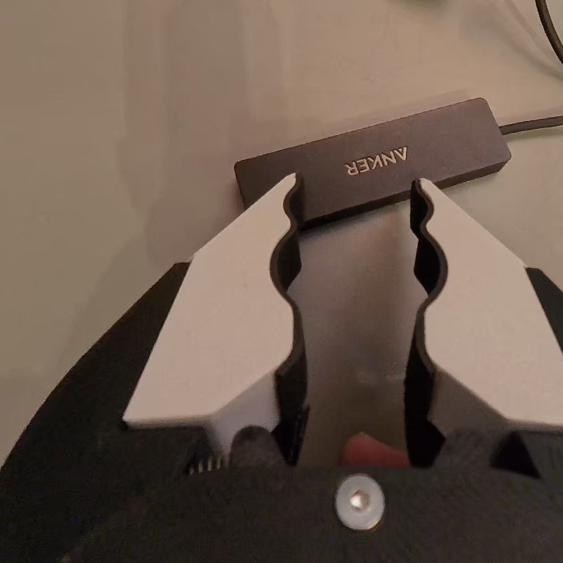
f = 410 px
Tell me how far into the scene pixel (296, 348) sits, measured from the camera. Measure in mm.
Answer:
77 millimeters
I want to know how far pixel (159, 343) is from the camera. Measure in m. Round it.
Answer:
0.08 meters
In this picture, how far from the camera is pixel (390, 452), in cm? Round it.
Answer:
15 centimeters
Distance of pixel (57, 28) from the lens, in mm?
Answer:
183 millimeters
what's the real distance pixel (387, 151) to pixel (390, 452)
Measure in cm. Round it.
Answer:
11 centimeters
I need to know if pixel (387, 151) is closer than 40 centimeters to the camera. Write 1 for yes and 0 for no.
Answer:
1
